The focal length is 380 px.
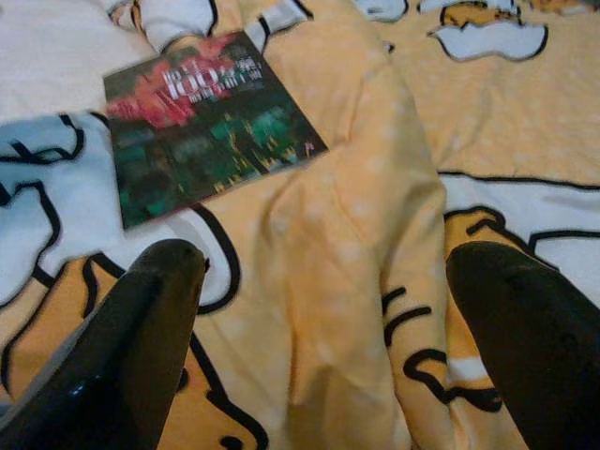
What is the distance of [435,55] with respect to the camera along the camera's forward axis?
0.400m

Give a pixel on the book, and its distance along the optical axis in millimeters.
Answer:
(202, 126), 278 millimeters

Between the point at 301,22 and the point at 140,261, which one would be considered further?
the point at 301,22

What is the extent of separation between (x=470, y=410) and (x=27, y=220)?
274 millimetres

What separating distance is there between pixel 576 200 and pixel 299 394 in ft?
0.747

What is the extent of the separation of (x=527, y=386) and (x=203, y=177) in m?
0.211

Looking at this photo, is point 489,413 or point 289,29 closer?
point 489,413

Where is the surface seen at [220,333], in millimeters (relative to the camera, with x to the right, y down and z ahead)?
(-38, 54, 185)

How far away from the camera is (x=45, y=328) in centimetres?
19.3

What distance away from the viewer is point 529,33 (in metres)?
0.431

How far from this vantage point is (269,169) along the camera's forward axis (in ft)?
0.790

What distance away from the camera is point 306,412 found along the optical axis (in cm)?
18.8

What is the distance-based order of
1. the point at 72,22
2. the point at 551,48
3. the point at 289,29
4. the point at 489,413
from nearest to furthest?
the point at 489,413 → the point at 289,29 → the point at 551,48 → the point at 72,22

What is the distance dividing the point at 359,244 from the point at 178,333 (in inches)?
4.80

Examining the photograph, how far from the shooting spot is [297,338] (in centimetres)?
19.0

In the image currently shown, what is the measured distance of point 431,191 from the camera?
0.218m

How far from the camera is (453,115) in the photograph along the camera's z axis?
0.319 meters

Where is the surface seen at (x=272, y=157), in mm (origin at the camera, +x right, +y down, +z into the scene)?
(-18, -42, 247)
